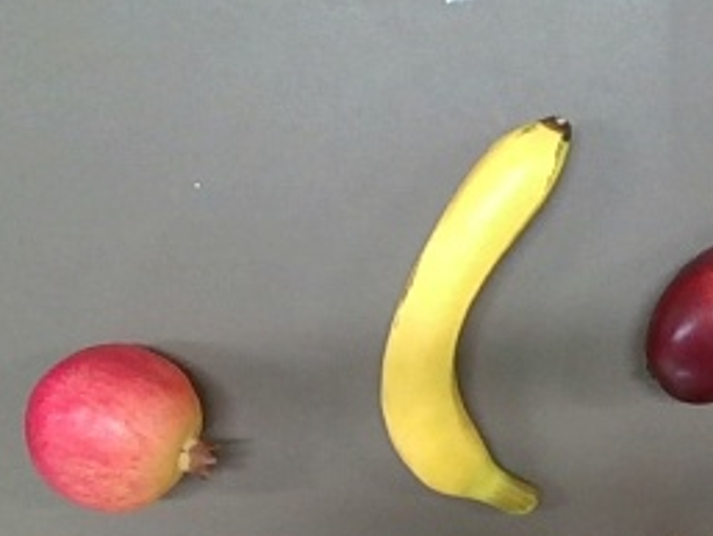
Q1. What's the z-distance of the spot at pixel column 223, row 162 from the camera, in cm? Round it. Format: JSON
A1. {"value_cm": 53}

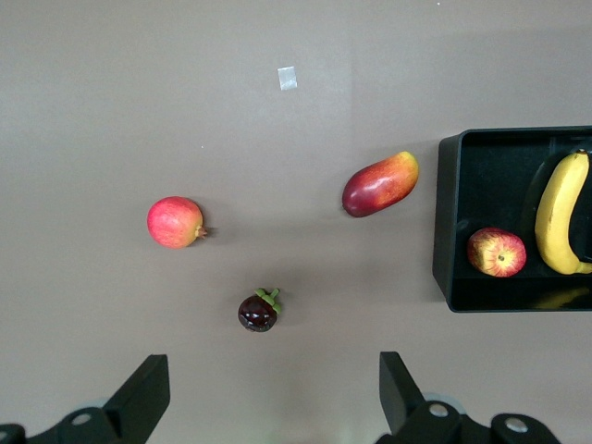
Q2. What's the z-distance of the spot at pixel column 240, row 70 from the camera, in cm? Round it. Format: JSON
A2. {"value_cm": 52}

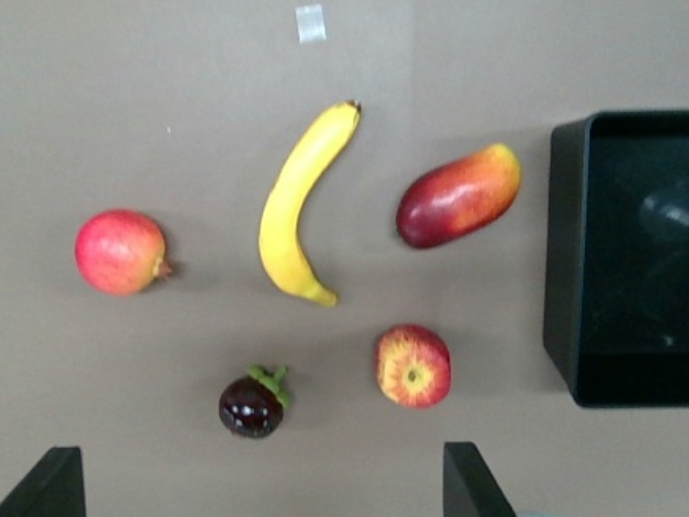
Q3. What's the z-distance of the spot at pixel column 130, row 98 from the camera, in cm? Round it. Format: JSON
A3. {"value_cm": 55}

